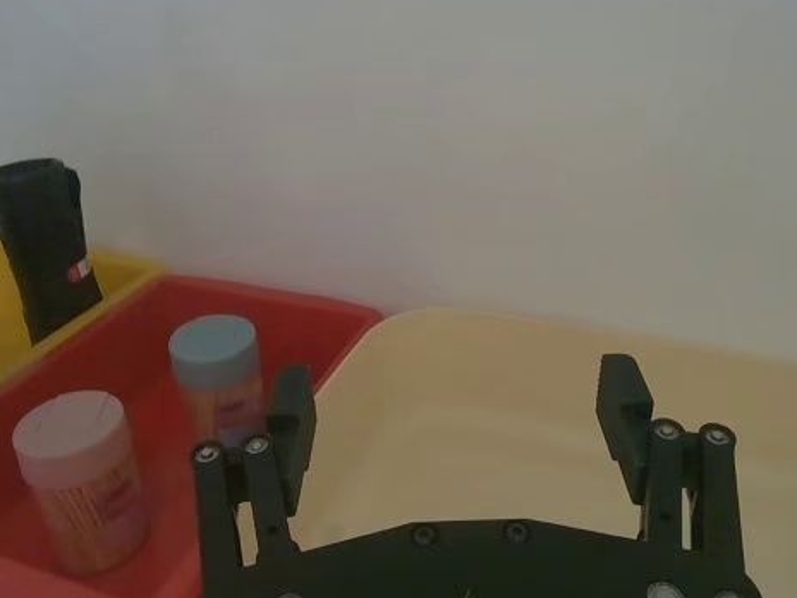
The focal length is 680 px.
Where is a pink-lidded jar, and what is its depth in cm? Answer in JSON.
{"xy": [73, 444], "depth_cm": 31.3}
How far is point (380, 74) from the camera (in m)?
0.405
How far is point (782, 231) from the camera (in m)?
0.364
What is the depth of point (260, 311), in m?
0.467
